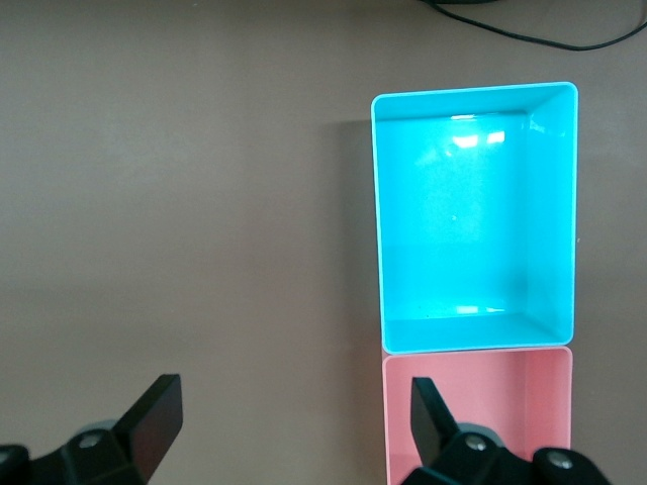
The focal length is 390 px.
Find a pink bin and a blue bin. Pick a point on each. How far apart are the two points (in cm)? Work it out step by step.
Pink bin: pixel (511, 391), depth ≈ 60.1 cm
Blue bin: pixel (477, 164), depth ≈ 56.5 cm
Difference across the image ≈ 35.1 cm
Depth difference = 60.1 − 56.5 = 3.6 cm
Distance = √(difference across the image² + depth difference²) = √(35.1² + 3.6²) = 35.3 cm
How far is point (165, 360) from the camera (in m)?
0.613
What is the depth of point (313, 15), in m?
0.545
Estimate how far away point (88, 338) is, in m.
0.613
